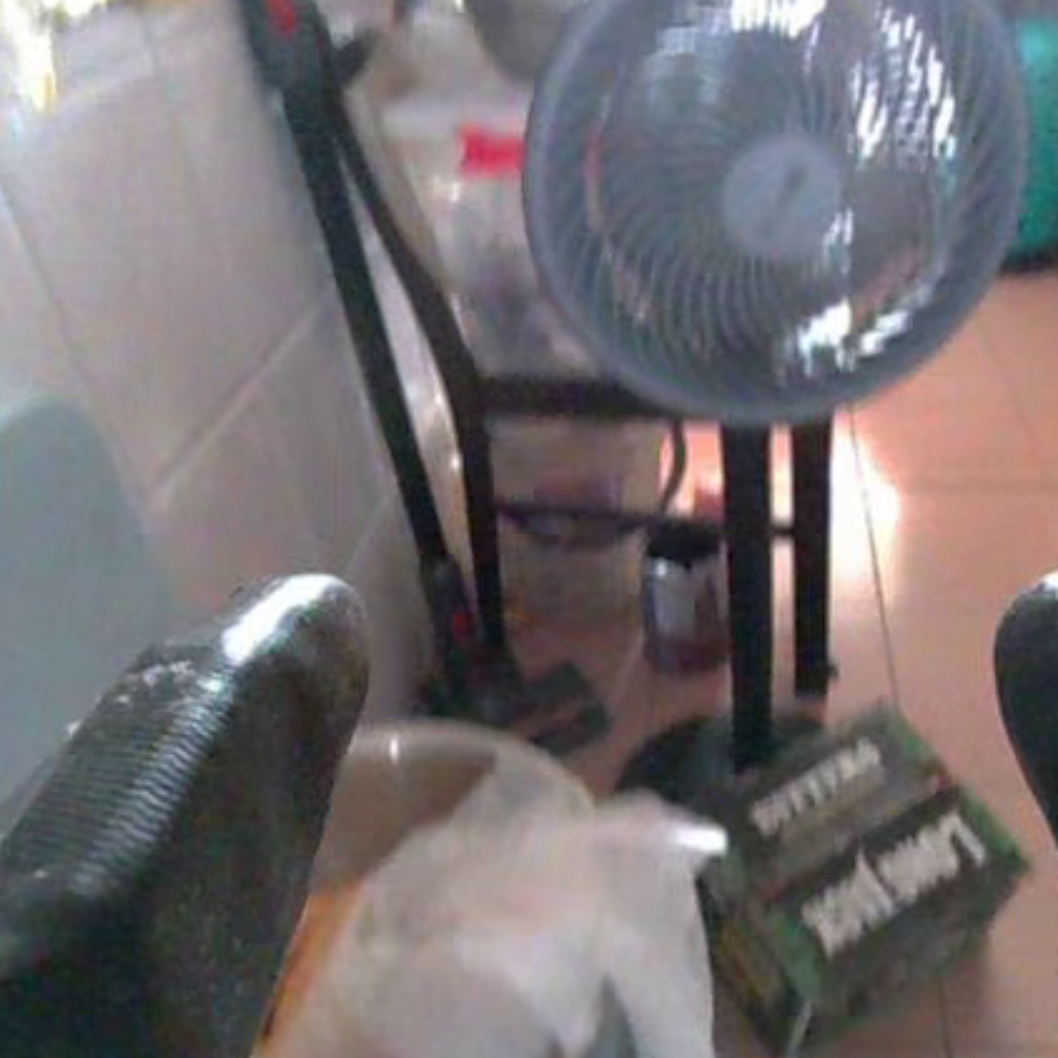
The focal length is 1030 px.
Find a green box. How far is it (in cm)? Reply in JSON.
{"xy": [861, 873], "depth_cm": 79.9}
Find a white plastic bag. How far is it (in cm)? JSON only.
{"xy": [482, 943], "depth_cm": 46.5}
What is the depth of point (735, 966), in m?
0.830
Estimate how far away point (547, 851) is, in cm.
49.7
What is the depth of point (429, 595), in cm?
104.2
